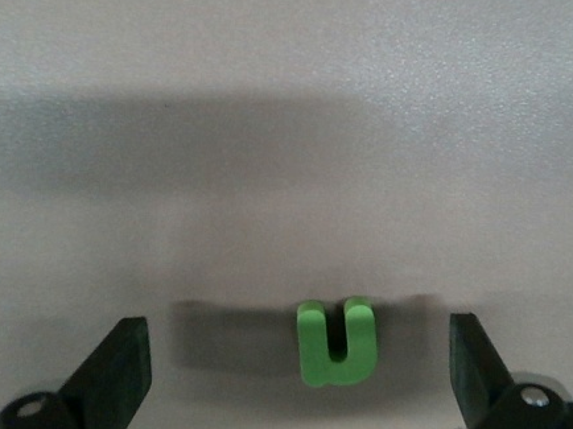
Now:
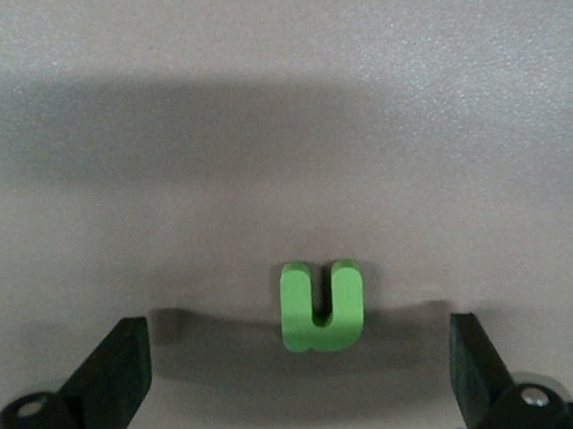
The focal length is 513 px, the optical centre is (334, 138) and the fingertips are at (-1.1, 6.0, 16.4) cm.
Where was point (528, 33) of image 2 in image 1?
[520, 35]
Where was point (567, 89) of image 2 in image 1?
[559, 85]
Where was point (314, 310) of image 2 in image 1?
[330, 344]
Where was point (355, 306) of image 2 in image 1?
[369, 340]
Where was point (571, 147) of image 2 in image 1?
[564, 141]
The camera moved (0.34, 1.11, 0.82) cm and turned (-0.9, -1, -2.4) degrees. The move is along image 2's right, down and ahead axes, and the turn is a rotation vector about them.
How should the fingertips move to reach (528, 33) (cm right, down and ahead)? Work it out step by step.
Same point in image 1: (520, 35)
Lens distortion: small
Corrected for the turn = (520, 35) rotated by (0.9, 1, 2.4) degrees = (535, 34)
Disparity in x = 535 - 528 = 7 px, too small to triangulate
Estimated depth ~ 14.7 cm
Right of the camera = (x - centre x) * depth / focal length = (528 - 334) * 14.7 / 513 = 5.6 cm
Down from the camera = (y - centre y) * depth / focal length = (33 - 138) * 14.7 / 513 = -3.0 cm
Offset = (right, down, depth) - fingertips = (5.6, -3.0, 14.7) - (-1.1, 6.0, 16.4) = (6.7, -9.0, -1.7) cm
Is that point where the fingertips would close? no
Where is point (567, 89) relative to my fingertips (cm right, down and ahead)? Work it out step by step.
Same point in image 1: (559, 85)
Lens distortion: small
Corrected for the turn = (559, 85) rotated by (0.9, 1, 2.4) degrees = (572, 86)
Disparity in x = 572 - 567 = 5 px, too small to triangulate
Estimated depth ~ 14.9 cm
Right of the camera = (x - centre x) * depth / focal length = (567 - 334) * 14.9 / 513 = 6.8 cm
Down from the camera = (y - centre y) * depth / focal length = (89 - 138) * 14.9 / 513 = -1.4 cm
Offset = (right, down, depth) - fingertips = (6.8, -1.4, 14.9) - (-1.1, 6.0, 16.4) = (7.9, -7.4, -1.5) cm
Is that point where the fingertips would close? no
